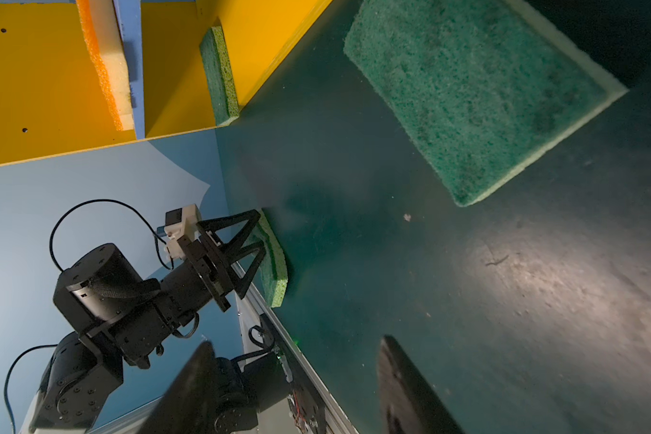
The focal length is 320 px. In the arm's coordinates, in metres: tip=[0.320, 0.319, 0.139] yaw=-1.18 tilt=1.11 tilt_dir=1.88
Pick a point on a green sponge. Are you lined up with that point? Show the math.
Green sponge: pixel (486, 84)
Going straight down, the gripper lands at: (531, 236)
Offset right in the picture ~ -0.022 m
Offset up in the picture ~ 0.063 m
Picture right, in the arm's axes = (cos(yaw), sin(yaw)) = (cos(-1.18), sin(-1.18)) = (0.381, -0.925)
Picture up, in the arm's axes = (-sin(yaw), cos(yaw)) = (0.925, 0.381)
Move = offset right * picture right + offset up * picture up = -0.022 * (0.381, -0.925) + 0.063 * (0.925, 0.381) = (0.050, 0.044) m
Goal = tip + move = (0.320, 0.319) + (0.050, 0.044) = (0.370, 0.363) m
Distance to move = sqrt(0.050**2 + 0.044**2) = 0.067 m
Lined up (within 0.02 m)? 0.067 >= 0.02, so no
